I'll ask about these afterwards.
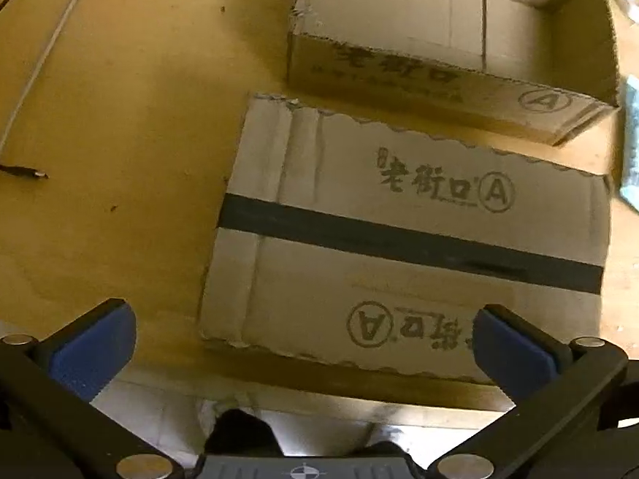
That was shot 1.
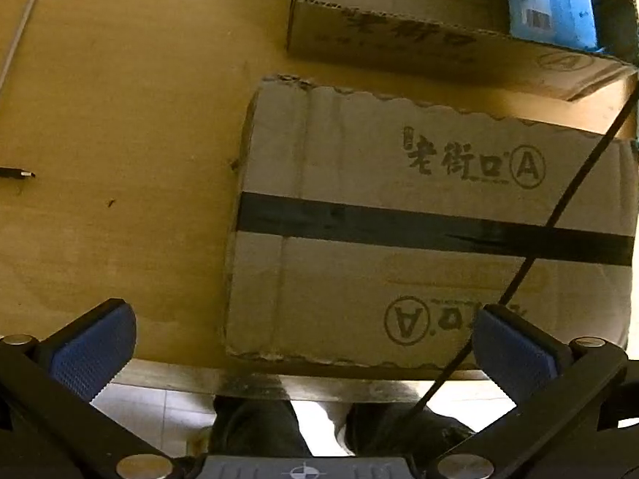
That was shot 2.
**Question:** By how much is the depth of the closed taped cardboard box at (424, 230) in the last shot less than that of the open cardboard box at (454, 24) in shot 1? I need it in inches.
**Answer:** 6.0 in.

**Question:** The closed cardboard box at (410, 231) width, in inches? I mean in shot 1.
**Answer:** Around 4.7 in.

